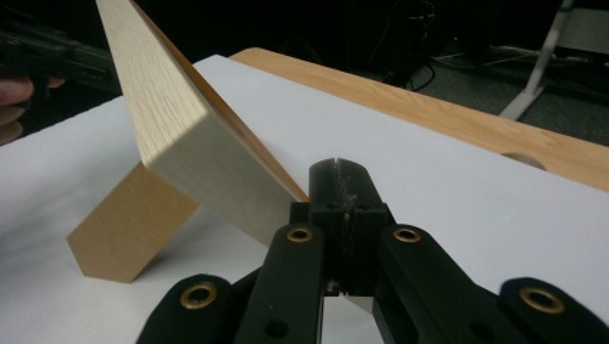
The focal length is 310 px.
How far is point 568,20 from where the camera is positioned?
1206mm

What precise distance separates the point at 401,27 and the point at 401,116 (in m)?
1.174

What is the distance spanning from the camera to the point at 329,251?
0.081m

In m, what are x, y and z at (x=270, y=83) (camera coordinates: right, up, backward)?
(-0.053, 0.140, -0.498)

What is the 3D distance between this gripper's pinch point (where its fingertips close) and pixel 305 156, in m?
0.242

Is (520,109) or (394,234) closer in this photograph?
(394,234)

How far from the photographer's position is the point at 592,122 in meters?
1.282

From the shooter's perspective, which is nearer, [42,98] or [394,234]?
[394,234]

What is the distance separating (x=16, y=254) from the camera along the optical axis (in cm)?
29.5

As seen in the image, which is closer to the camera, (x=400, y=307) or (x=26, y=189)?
(x=400, y=307)

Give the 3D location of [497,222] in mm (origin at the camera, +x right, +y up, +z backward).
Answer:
(163, -43, -261)

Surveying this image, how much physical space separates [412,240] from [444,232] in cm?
21.4

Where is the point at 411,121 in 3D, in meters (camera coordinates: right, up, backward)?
(0.142, 0.067, -0.413)

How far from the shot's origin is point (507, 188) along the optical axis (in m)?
0.288

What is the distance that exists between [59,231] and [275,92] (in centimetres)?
31.6

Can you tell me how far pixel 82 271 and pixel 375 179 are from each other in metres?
0.276

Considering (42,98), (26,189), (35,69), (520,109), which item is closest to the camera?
(35,69)

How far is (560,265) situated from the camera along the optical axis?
0.228 m

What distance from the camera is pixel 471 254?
0.243 meters

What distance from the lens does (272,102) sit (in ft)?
1.488

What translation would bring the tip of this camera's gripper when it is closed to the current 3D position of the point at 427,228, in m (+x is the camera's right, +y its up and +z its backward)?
(0.096, -0.042, -0.152)

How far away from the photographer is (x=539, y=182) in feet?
0.947

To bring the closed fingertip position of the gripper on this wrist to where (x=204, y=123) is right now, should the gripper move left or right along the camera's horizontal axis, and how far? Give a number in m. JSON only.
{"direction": "left", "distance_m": 0.032}

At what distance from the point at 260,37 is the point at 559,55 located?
1.492m

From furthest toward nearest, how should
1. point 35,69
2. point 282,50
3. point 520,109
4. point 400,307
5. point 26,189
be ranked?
point 282,50
point 520,109
point 26,189
point 35,69
point 400,307

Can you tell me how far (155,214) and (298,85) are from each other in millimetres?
330

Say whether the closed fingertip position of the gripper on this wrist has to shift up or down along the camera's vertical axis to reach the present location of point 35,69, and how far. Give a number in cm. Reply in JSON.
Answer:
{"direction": "up", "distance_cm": 7.4}
